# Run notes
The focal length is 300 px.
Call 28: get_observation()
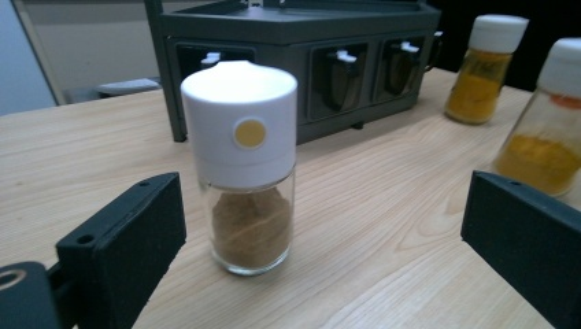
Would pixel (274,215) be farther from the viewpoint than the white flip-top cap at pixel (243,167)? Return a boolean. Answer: True
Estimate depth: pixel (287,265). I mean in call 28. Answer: The estimated depth of pixel (287,265) from the camera is 0.211m.
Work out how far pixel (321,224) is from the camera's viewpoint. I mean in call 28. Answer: The estimated depth of pixel (321,224) from the camera is 0.249m.
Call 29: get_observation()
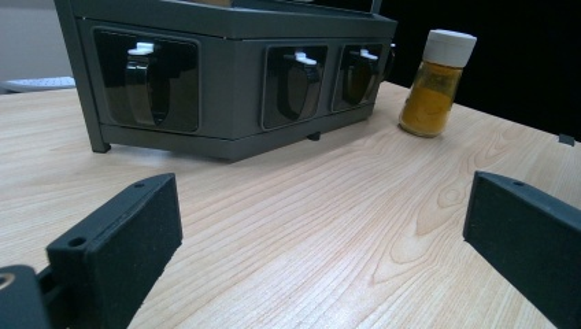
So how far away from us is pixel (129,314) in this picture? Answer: The depth of pixel (129,314) is 0.067m.
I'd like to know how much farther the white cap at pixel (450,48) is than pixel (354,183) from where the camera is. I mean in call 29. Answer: Behind pixel (354,183), at a greater camera distance, sits the white cap at pixel (450,48), by 0.077m.
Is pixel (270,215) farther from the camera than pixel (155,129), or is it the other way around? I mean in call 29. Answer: Of the two, pixel (270,215) and pixel (155,129), the farther is pixel (155,129).
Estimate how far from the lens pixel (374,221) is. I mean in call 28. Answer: The photo places pixel (374,221) at a depth of 0.256m.
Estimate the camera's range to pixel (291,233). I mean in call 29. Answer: The z-distance from the camera to pixel (291,233) is 0.216m.
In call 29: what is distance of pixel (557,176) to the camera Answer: The photo places pixel (557,176) at a depth of 0.380m.
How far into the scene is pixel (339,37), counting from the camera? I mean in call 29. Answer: Looking through the camera, pixel (339,37) is about 0.337m away.
